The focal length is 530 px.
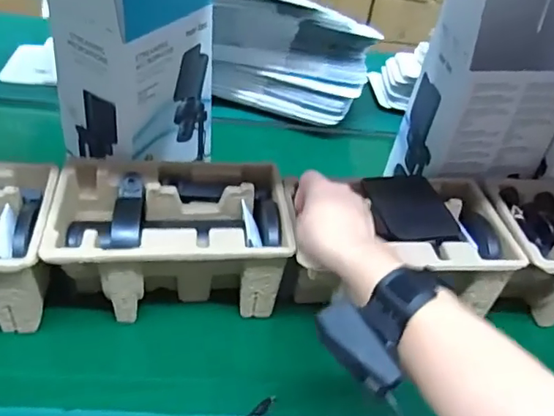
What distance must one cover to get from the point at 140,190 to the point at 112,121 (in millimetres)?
86

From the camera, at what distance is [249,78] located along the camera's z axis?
852 millimetres

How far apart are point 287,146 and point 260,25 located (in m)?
0.204

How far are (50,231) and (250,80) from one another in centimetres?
48.1

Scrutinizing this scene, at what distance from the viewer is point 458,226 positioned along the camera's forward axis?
1.776 ft

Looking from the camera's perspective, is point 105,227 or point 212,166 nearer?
point 105,227

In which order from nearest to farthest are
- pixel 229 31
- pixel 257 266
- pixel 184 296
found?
1. pixel 257 266
2. pixel 184 296
3. pixel 229 31

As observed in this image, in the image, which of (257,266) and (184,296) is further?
(184,296)

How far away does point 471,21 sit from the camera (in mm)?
542

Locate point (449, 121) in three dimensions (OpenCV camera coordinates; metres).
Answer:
(0.196, -0.098, 0.598)

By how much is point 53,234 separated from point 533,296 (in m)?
0.505

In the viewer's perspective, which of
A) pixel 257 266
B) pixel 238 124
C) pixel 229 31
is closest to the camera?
pixel 257 266

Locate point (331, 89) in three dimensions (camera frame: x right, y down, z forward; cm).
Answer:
(8.7, -19.1, 84.8)

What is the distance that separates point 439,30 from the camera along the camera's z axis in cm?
61.5

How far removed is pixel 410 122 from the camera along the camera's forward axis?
685mm

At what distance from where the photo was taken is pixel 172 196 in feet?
1.768

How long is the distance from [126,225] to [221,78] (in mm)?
425

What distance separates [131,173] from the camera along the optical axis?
0.550 m

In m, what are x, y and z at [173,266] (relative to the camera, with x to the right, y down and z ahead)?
(-0.102, 0.058, 0.514)

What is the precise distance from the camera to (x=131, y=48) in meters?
0.507

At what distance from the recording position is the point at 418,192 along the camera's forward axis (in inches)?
22.50

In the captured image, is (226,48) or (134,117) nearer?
(134,117)

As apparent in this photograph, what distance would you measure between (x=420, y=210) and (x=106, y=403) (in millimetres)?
390
